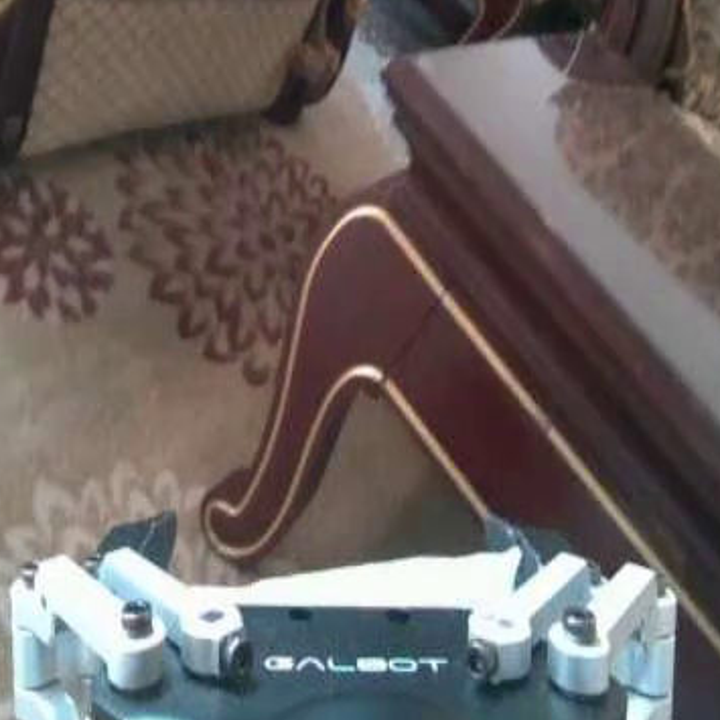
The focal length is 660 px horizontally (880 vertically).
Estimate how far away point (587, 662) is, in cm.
13.5
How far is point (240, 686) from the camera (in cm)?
13.0
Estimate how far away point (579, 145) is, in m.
0.652
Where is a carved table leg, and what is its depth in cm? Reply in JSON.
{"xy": [362, 307], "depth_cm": 62.5}
